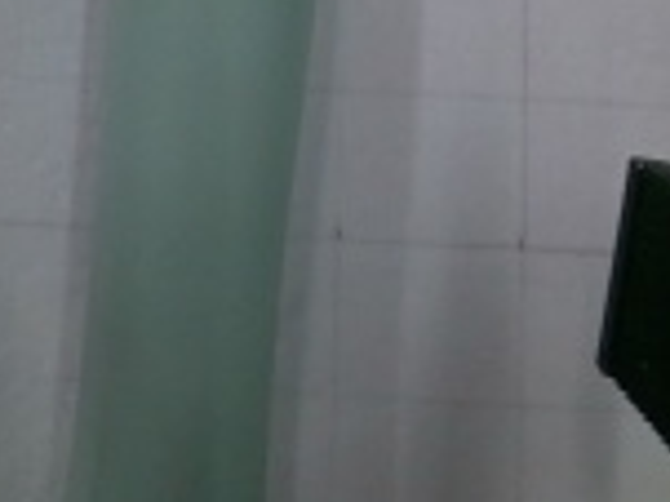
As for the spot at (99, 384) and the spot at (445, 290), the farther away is the spot at (445, 290).
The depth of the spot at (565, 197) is 13 cm.
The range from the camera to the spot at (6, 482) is 12 cm.
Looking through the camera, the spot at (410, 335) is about 13 cm away.
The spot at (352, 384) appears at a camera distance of 13 cm.
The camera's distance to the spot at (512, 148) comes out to 13 cm.
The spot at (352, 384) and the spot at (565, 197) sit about 4 cm from each other.
